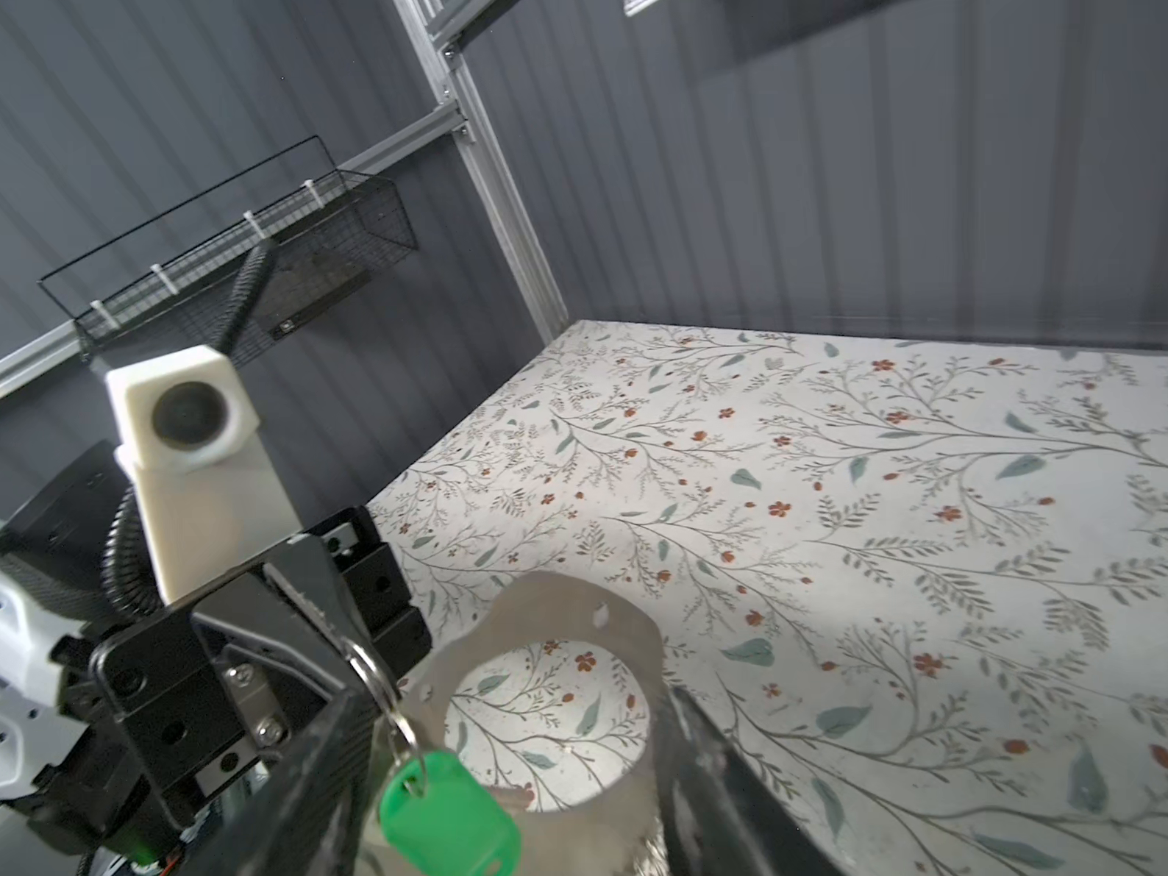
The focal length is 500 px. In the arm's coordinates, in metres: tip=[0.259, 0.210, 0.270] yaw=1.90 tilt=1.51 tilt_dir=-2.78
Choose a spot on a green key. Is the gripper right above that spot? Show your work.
Green key: at (447, 825)
Going straight down, the gripper lands: below the image
Gap right in the image ≈ -0.025 m
Gap up in the image ≈ -0.003 m
Image right, in the arm's axes = (cos(yaw), sin(yaw)) = (cos(1.90), sin(1.90)) = (-0.323, 0.946)
Image up, in the arm's axes = (-sin(yaw), cos(yaw)) = (-0.946, -0.323)
Move = gap right × image right + gap up × image up = -0.025 × (-0.323, 0.946) + (-0.003) × (-0.946, -0.323) = (0.011, -0.023) m
Goal = tip + move = (0.259, 0.210) + (0.011, -0.023) = (0.270, 0.187) m
Length of the move = √(0.011² + (-0.023)²) = 0.025 m
Lined up (within 0.02 m)? 0.025 ≥ 0.02, so no
